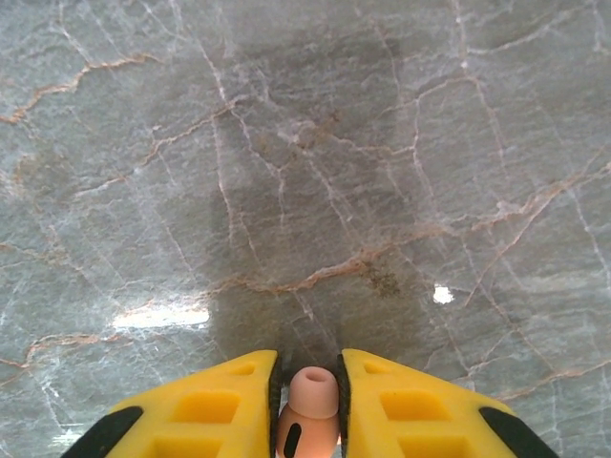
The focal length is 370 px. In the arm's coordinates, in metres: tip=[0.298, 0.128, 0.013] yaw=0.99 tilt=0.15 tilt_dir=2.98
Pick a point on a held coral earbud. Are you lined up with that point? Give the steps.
Held coral earbud: at (312, 400)
Spot straight below the gripper: (310, 366)
Gap right in the picture ≈ 0.000 m
Gap up in the picture ≈ -0.002 m
Picture right, in the arm's axes = (cos(yaw), sin(yaw)) = (cos(0.99), sin(0.99)) = (0.549, 0.836)
Picture up, in the arm's axes = (-sin(yaw), cos(yaw)) = (-0.836, 0.549)
Move = gap right × picture right + gap up × picture up = 0.000 × (0.549, 0.836) + (-0.002) × (-0.836, 0.549) = (0.002, -0.001) m
New position = tip + move = (0.298, 0.128) + (0.002, -0.001) = (0.300, 0.127) m
Distance to move = √(0.002² + (-0.001)²) = 0.002 m
Lined up (within 0.02 m)? 0.002 < 0.02, so yes
